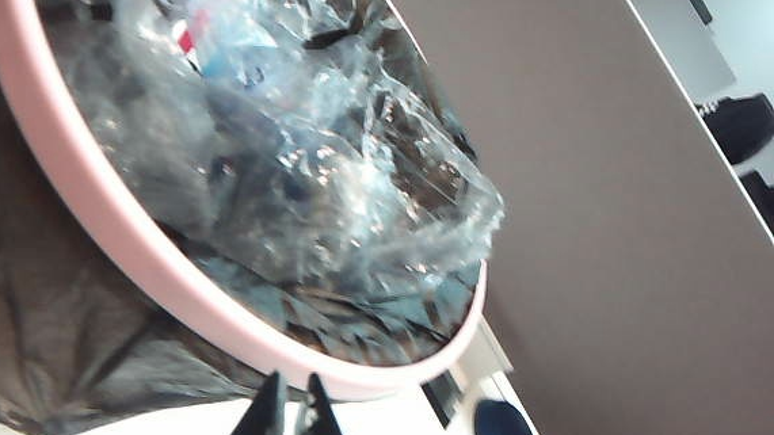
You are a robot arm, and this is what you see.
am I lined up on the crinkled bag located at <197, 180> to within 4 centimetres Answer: no
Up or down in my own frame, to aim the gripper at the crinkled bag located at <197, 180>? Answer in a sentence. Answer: To aim directly at the crinkled bag located at <197, 180>, the end effector must shift, in its own frame, down.
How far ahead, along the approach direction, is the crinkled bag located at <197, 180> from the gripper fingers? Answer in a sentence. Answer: In the pointing direction, the distance still to close between the jaws and the crinkled bag located at <197, 180> is 4.1 inches.
